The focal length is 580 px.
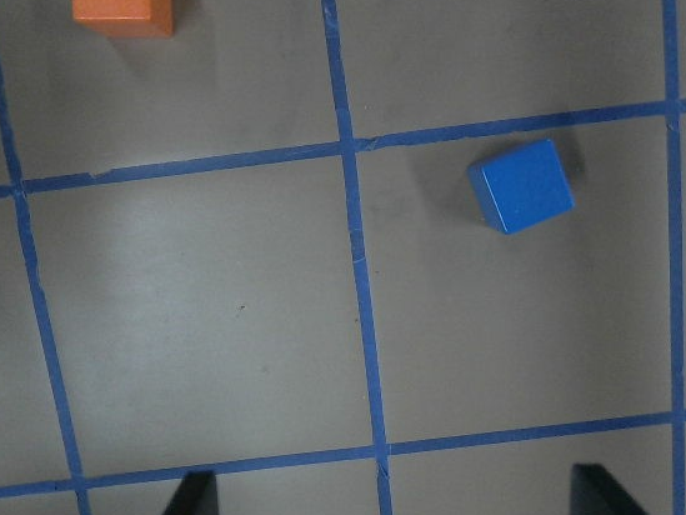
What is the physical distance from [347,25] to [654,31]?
21.8 centimetres

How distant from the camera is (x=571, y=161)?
0.428 metres

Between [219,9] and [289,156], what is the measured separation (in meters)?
0.113

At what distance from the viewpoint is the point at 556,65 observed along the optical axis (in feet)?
1.371

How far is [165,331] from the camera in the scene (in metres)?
0.449

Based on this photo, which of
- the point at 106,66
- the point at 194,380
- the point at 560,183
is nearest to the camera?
the point at 560,183

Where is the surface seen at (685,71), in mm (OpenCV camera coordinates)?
(246, -134, 418)

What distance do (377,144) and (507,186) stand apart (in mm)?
101

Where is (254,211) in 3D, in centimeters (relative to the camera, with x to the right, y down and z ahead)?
(-6.6, -3.4, 43.5)

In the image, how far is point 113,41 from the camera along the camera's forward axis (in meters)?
0.418

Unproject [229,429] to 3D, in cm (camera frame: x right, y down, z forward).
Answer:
(-9.1, 13.7, 46.1)

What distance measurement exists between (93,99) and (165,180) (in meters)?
0.076

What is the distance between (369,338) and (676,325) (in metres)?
0.238

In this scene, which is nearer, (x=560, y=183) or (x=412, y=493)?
(x=560, y=183)

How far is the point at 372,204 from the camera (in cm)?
43.4

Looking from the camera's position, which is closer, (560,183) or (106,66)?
(560,183)

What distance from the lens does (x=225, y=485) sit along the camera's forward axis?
1.537 feet

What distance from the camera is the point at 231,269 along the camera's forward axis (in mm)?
442

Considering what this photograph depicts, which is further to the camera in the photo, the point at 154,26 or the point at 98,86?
the point at 98,86

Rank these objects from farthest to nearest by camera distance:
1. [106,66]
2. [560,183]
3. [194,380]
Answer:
1. [194,380]
2. [106,66]
3. [560,183]

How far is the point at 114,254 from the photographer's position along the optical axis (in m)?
0.441

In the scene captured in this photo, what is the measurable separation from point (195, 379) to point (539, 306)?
27.3 centimetres

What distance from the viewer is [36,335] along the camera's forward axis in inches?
17.73
